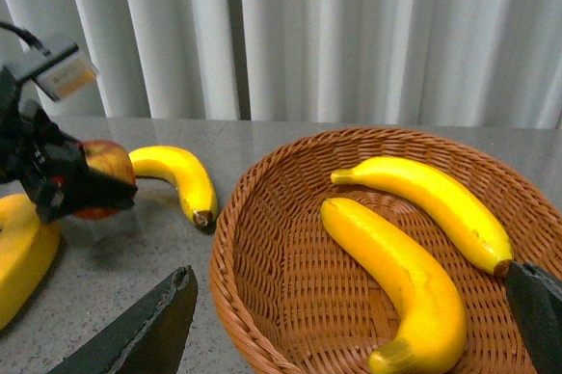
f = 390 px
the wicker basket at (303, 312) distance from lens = 0.267 metres
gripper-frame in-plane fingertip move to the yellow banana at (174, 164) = 0.159 metres left; 0.123 metres down
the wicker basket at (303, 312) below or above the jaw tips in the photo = below
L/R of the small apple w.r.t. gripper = left
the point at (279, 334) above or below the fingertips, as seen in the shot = below
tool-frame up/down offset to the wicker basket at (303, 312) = 0.139 metres down
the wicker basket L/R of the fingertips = left
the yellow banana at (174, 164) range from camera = 0.429 metres
